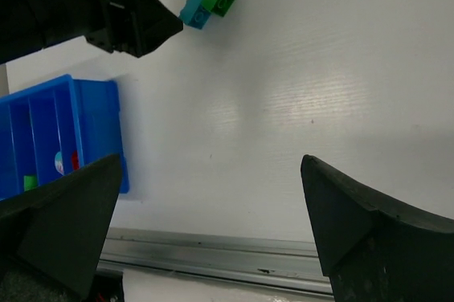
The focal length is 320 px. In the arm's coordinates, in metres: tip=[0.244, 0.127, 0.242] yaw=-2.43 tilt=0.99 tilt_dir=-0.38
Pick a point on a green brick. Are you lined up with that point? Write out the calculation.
Green brick: at (218, 0)
Going straight down, the gripper lands at: (339, 134)
Error right in the picture ≈ -0.138 m
Error up in the picture ≈ 0.160 m
Picture right, in the arm's axes = (cos(yaw), sin(yaw)) = (cos(-2.43), sin(-2.43)) = (-0.757, -0.653)
Picture up, in the arm's axes = (-sin(yaw), cos(yaw)) = (0.653, -0.757)
Move = error right × picture right + error up × picture up = -0.138 × (-0.757, -0.653) + 0.160 × (0.653, -0.757) = (0.209, -0.031) m
Goal = tip + move = (0.244, 0.127) + (0.209, -0.031) = (0.453, 0.096) m
Distance to move = √(0.209² + (-0.031)²) = 0.211 m
Lined up (within 0.02 m)? 0.211 ≥ 0.02, so no
